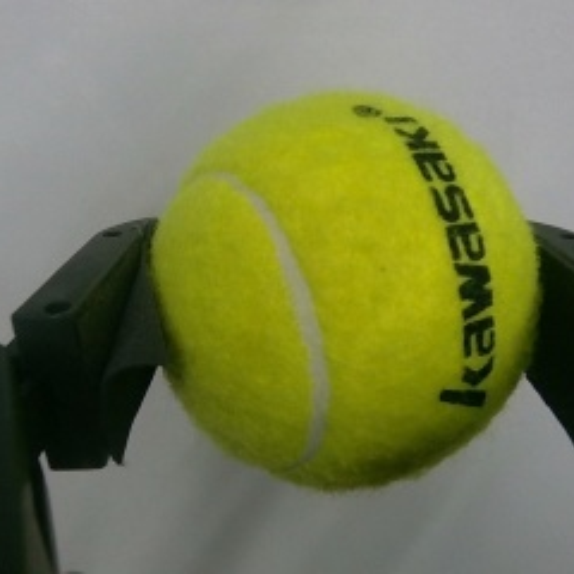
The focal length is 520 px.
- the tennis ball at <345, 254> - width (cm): 5.3
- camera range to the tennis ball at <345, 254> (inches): 2.3
